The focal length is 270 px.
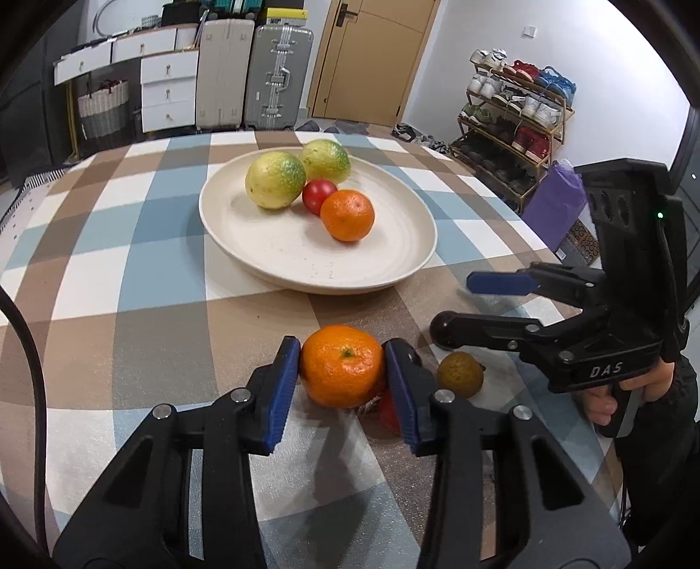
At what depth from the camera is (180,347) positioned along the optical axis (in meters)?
0.148

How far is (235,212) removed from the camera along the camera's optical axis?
0.241 meters

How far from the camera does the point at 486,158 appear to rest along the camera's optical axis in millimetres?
1605

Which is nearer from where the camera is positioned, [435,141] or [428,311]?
[428,311]

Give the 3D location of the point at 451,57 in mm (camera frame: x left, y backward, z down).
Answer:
(-996, -1707, -1997)

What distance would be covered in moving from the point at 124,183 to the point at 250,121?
5.253 feet

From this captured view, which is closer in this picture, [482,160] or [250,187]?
[250,187]

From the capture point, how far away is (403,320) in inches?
8.19

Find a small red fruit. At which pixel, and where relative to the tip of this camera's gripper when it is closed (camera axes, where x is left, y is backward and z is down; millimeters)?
(318, 196), offset (22, -118, -110)

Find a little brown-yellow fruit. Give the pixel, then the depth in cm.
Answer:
(460, 375), 14.8 cm

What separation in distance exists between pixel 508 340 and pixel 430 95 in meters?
2.733

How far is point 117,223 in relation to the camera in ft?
0.658

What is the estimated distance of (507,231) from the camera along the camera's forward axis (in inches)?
14.87

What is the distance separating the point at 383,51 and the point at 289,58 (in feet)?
3.706

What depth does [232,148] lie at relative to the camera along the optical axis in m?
0.351

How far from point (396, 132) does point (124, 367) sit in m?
2.684

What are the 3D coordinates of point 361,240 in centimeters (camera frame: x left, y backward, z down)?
(-1.8, -25.7, -3.4)

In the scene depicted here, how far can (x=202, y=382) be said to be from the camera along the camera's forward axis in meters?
0.138

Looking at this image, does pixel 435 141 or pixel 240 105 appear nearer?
pixel 240 105

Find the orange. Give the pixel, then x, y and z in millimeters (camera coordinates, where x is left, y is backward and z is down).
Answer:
(342, 366), at (0, -107, 38)

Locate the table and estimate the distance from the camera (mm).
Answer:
(145,280), 171 mm

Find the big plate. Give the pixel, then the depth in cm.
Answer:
(394,267), 23.5 cm
